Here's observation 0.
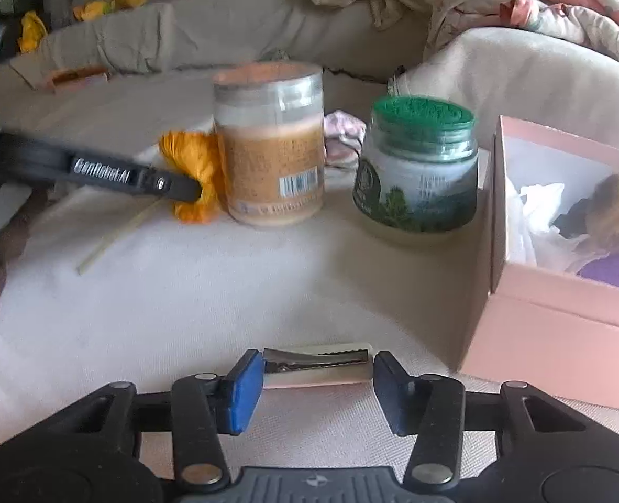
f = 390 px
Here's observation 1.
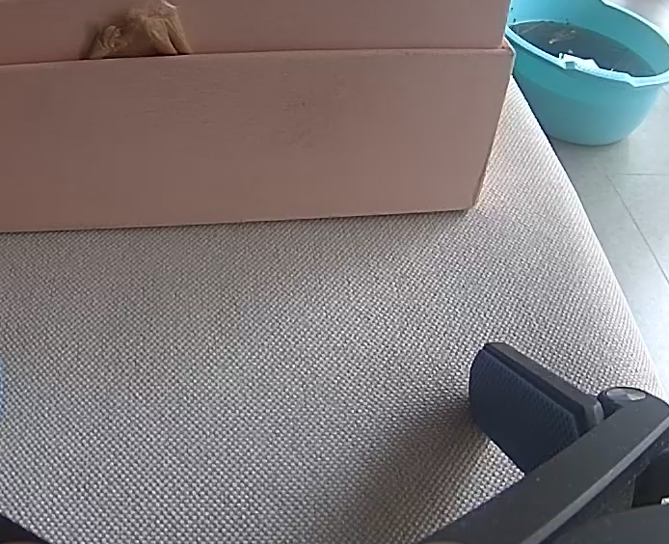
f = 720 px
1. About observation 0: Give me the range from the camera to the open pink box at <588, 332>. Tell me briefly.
125 millimetres.
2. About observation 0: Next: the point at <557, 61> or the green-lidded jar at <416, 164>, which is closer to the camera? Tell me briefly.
the green-lidded jar at <416, 164>
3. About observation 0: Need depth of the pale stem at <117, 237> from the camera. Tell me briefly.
Estimated at 266 millimetres.
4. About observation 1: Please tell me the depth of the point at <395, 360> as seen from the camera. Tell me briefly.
About 165 millimetres from the camera.
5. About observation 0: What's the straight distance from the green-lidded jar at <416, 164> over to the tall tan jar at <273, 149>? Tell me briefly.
Somewhere around 85 millimetres.
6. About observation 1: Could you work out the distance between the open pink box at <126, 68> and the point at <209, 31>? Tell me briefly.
Roughly 21 millimetres.
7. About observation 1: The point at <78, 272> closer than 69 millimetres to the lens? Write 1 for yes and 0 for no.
0
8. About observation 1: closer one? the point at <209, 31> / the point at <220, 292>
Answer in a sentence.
The point at <209, 31> is closer to the camera.
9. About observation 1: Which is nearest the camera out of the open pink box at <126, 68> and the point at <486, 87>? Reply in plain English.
The open pink box at <126, 68>, by the look of it.
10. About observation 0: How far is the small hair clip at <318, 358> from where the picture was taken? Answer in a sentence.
It's about 153 millimetres away.
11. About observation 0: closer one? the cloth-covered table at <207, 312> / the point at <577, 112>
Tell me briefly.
the cloth-covered table at <207, 312>
